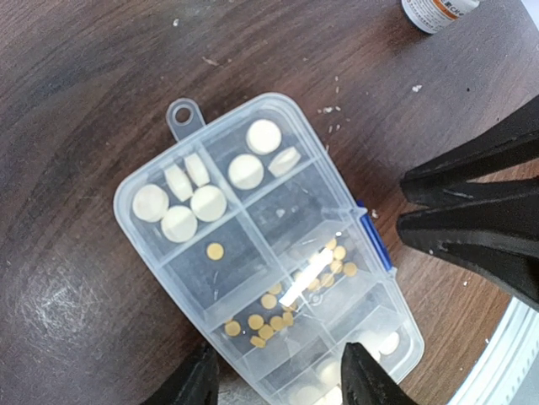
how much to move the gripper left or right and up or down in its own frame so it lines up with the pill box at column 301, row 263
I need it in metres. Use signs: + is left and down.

[-0.008, -0.024]

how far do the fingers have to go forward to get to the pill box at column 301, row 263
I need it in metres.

0.026

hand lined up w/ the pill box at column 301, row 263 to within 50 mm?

Yes

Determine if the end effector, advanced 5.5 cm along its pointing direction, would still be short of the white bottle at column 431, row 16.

Yes

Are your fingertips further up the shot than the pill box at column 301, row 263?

No

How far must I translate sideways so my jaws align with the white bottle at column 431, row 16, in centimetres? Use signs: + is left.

-8.9

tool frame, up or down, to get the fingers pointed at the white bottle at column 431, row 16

up

